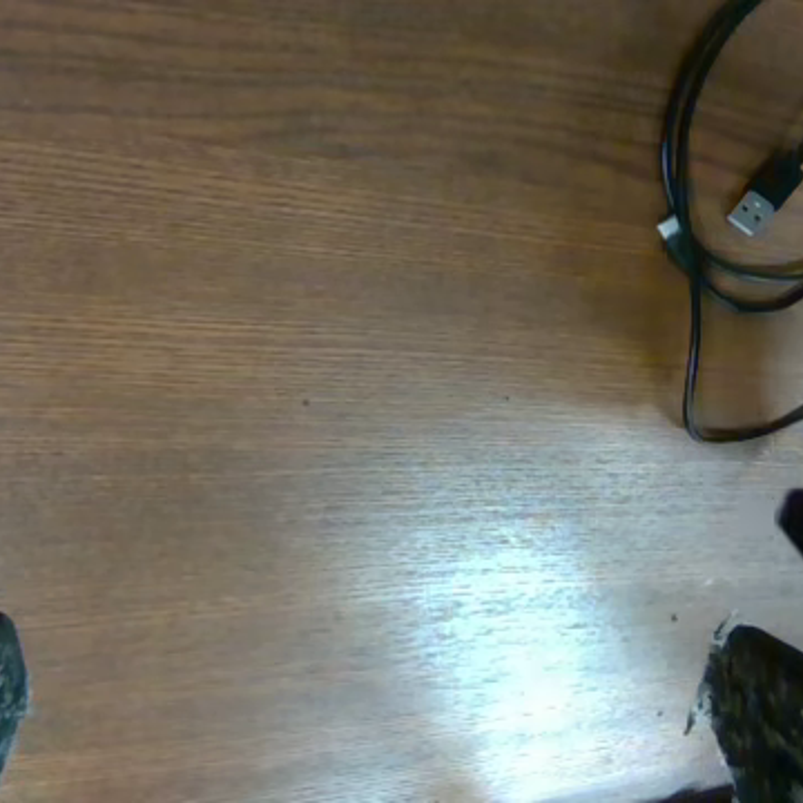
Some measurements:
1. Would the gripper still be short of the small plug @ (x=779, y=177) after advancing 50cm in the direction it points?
no
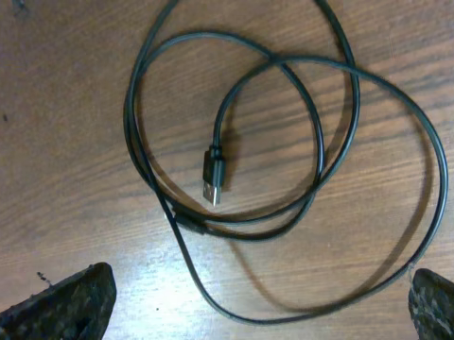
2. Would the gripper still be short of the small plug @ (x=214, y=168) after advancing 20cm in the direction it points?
no
